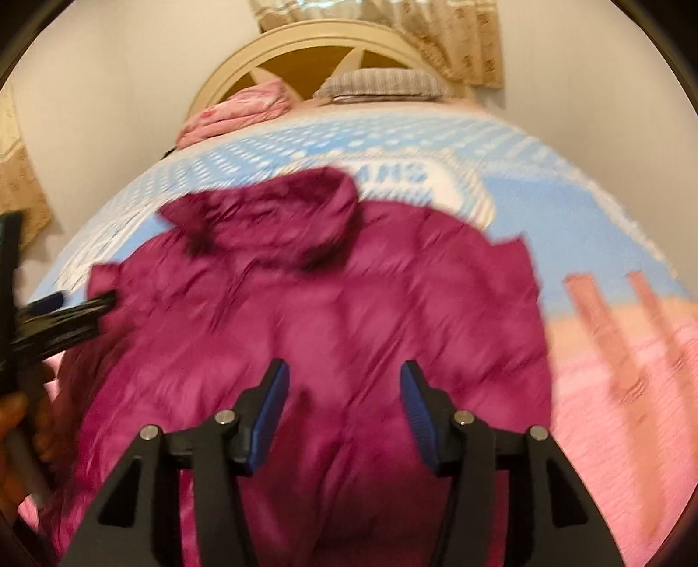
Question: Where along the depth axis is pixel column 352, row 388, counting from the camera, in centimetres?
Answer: 13.4 cm

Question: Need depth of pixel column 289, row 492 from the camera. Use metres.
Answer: 0.098 m

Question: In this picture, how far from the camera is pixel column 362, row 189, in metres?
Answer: 0.342 m

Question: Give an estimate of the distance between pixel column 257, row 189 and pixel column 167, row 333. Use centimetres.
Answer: 19.9 cm

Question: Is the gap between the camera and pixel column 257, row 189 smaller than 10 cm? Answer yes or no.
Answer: no

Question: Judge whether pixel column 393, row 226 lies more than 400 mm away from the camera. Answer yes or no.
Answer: no

